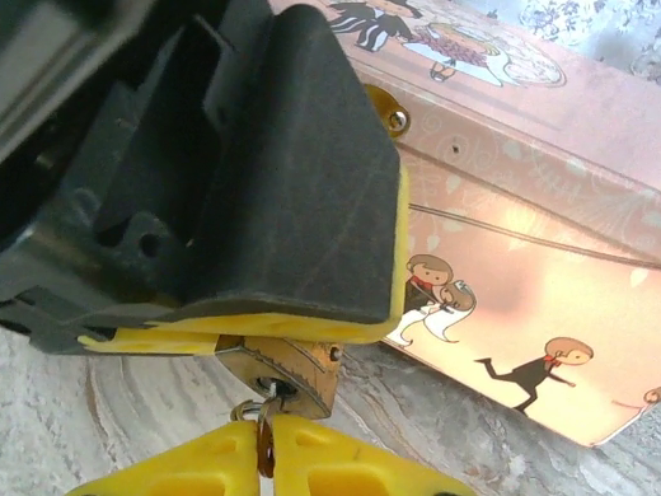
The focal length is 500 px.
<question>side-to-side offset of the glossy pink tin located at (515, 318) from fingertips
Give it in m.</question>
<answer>Estimate: 0.08 meters to the right.</answer>
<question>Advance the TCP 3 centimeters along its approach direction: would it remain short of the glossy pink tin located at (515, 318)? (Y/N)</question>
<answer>Y</answer>
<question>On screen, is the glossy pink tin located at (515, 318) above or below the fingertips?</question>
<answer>The glossy pink tin located at (515, 318) appears above the fingertips in the photo.</answer>
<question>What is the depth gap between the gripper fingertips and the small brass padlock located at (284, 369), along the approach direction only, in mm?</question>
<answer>5 millimeters in the pointing direction.</answer>
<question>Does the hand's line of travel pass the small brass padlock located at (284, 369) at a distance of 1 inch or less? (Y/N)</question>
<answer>Y</answer>
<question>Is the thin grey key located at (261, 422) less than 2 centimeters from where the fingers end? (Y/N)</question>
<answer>Y</answer>
